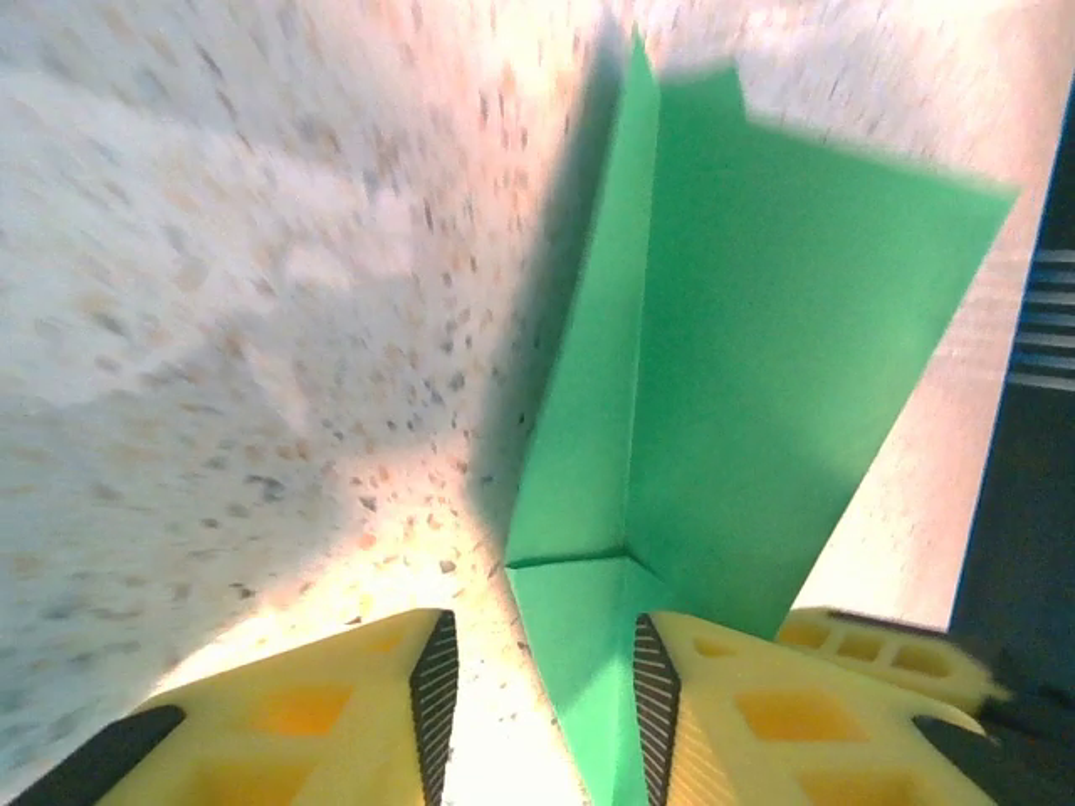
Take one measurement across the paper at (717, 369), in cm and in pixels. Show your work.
True span ≈ 13.3 cm
Edge pixels: (562, 729), (815, 143)
Span in the image = √((815 − 562)² + (729 − 143)²) = 638 px
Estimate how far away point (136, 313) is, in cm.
7.9
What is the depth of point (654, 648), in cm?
8.4
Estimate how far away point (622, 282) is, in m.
0.135
